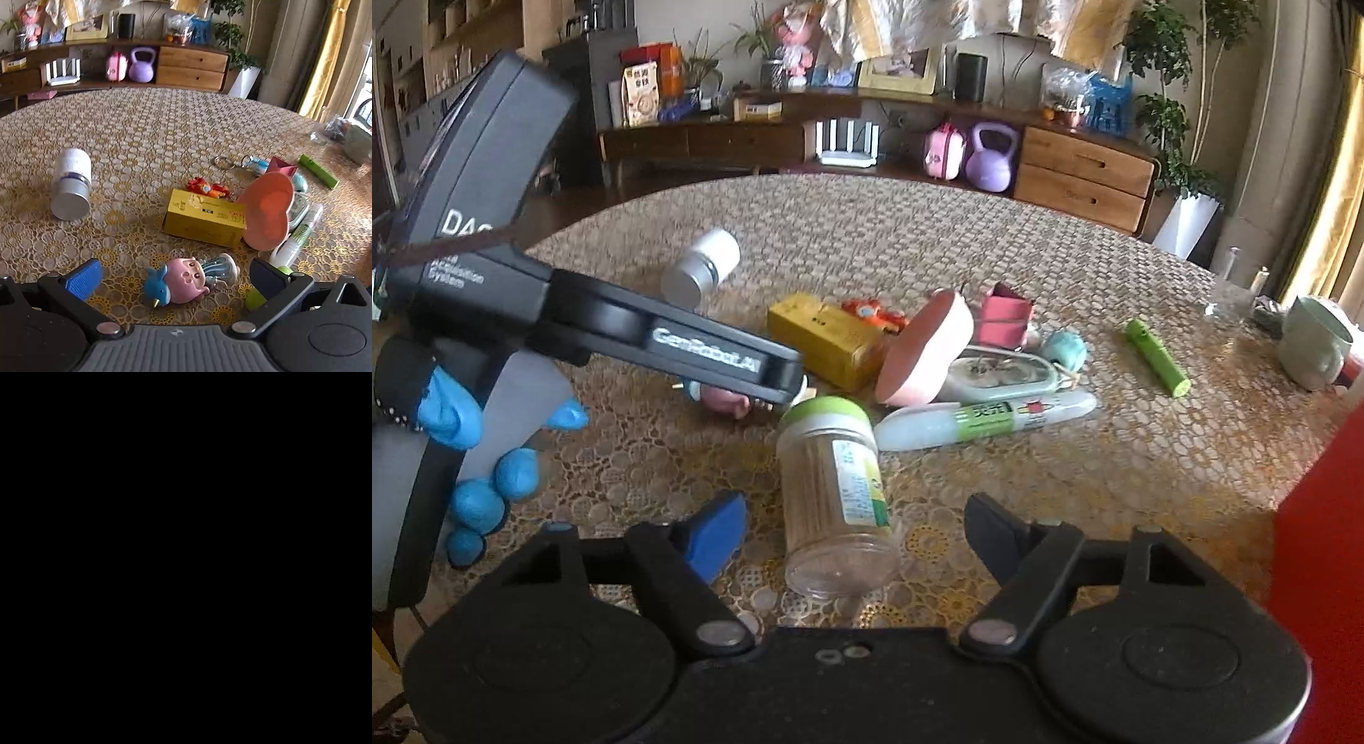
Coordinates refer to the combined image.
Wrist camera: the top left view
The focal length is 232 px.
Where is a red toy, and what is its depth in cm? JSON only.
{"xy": [208, 189], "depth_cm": 24.5}
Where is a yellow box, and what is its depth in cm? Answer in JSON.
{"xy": [203, 217], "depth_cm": 19.2}
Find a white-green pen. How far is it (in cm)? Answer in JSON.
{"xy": [298, 237], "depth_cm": 20.9}
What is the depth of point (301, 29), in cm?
113.8
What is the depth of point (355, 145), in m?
0.40
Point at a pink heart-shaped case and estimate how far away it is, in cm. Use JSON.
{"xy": [268, 214], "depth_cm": 19.9}
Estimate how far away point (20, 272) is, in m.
0.16
